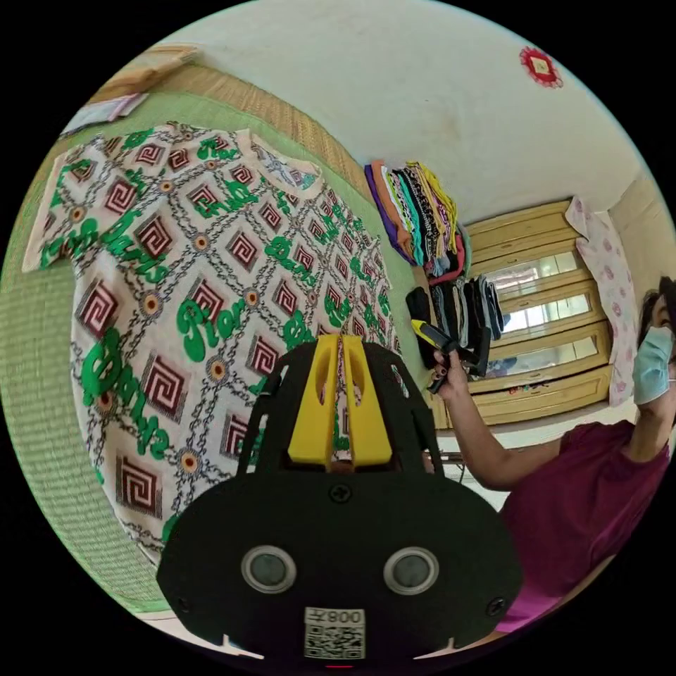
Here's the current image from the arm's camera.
1. Measure the straight-line distance from the surface at x=182, y=337 to the surface at x=482, y=265. I need it in cm. Roughly is fine. Digits only.
236
2. How much farther from the camera is the surface at x=265, y=224 than the surface at x=178, y=458? I need it in cm. Roughly is fine. Digits only.
16
3. closest to cam between the surface at x=482, y=265 and the surface at x=182, y=337?
surface at x=182, y=337
